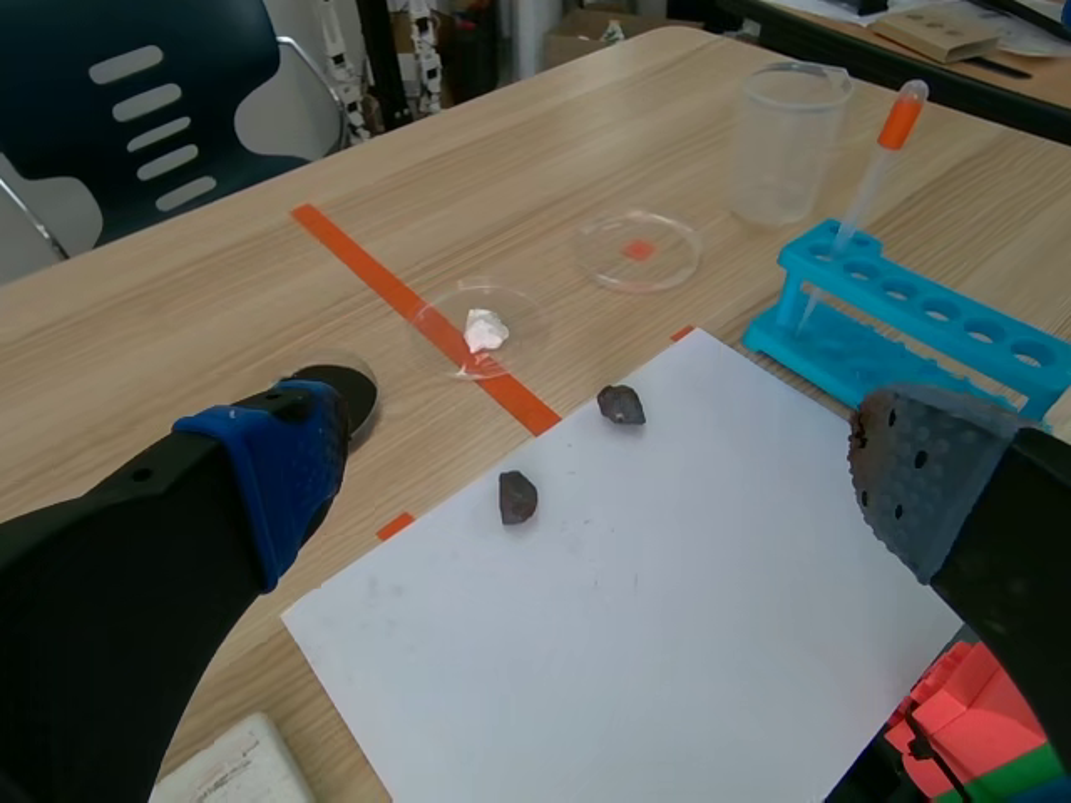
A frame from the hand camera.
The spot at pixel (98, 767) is 217 mm above the table.
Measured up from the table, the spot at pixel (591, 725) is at 0 mm.
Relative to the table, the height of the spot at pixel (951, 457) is 218 mm.
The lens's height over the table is 288 mm.
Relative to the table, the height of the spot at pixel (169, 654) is 214 mm.
